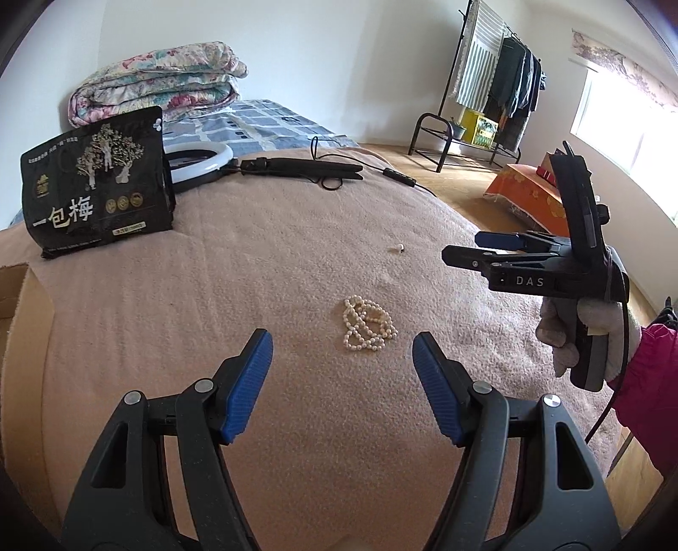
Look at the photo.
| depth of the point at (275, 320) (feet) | 0.7 |
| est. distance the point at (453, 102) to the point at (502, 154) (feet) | 3.0 |
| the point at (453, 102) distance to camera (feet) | 5.1 |
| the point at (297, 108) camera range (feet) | 4.6 |
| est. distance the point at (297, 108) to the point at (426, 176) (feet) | 3.0 |
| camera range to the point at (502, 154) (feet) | 6.8 |
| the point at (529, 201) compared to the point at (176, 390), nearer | point at (176, 390) |
